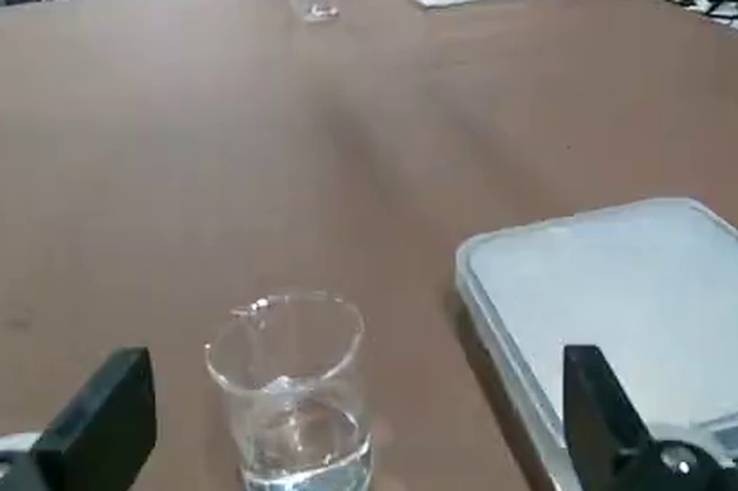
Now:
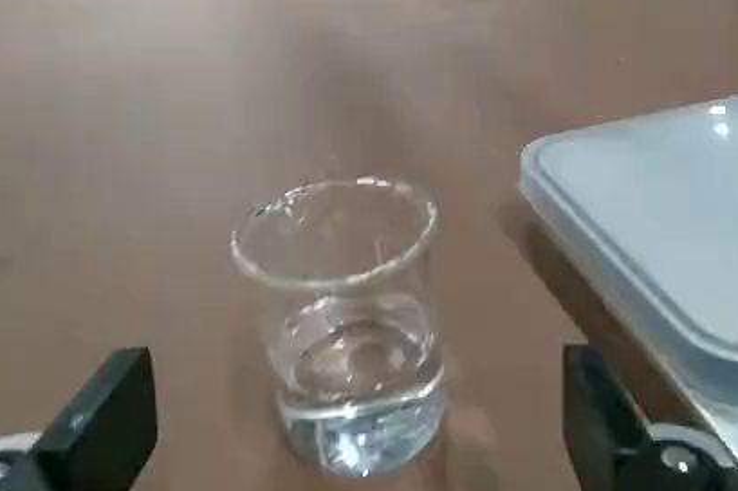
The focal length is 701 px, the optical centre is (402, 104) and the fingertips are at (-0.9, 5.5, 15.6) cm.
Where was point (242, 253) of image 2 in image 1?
[213, 366]
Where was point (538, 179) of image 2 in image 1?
[467, 278]
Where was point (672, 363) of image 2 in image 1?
[543, 452]
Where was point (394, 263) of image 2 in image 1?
[331, 372]
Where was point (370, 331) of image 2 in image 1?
[318, 410]
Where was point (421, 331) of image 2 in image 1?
[356, 413]
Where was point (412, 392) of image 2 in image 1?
[345, 464]
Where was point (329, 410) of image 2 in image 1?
[277, 478]
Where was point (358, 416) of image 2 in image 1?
[300, 483]
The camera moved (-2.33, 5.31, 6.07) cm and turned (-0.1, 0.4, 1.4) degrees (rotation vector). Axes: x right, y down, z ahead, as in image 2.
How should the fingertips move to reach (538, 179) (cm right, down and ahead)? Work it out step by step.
Match in image 1: (467, 278)
Lens distortion: small
With the camera's turn undone = (467, 278) rotated by (0.1, -0.4, -1.4) degrees = (466, 275)
Shift in y = 275 - 179 = 96 px
Pixels from centre = 275 - 104 = 171 px
Depth = (focal length × move down - pixels from centre × move ahead) / shift = (701 × 5.31 - 171 × 6.07) / 96 = (3722.31 - 1037.97) / 96 = 2684.34 / 96 = 28.0 cm
Right of the camera = (x - centre x) × depth / focal length = (538 - 402) × 28.0 / 701 = 5.4 cm
Down from the camera = (y - centre y) × depth / focal length = (179 - 104) × 28.0 / 701 = 3.0 cm
From the fingertips = (right, down, depth) - fingertips = (5.4, 3.0, 28.0) - (-0.9, 5.5, 15.6) = (6.3, -2.5, 12.4) cm
Between the fingers? no
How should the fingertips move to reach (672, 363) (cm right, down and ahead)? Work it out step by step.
Match in image 1: (543, 452)
Lens distortion: small
With the camera's turn undone = (543, 452) rotated by (0.1, -0.4, -1.4) degrees = (546, 447)
Shift in x = 546 - 672 = -126 px
Pixels from centre = 546 - 402 = 144 px
Depth = (focal length × move right - pixels from centre × move ahead) / shift = (701 × (-2.33) - 144 × 6.07) / (-126) = (-1633.33 - 874.08) / (-126) = -2507.41 / (-126) = 19.9 cm
Right of the camera = (x - centre x) × depth / focal length = (672 - 402) × 19.9 / 701 = 7.7 cm
Down from the camera = (y - centre y) × depth / focal length = (363 - 104) × 19.9 / 701 = 7.4 cm
From the fingertips = (right, down, depth) - fingertips = (7.7, 7.4, 19.9) - (-0.9, 5.5, 15.6) = (8.6, 1.9, 4.3) cm
Between the fingers? no
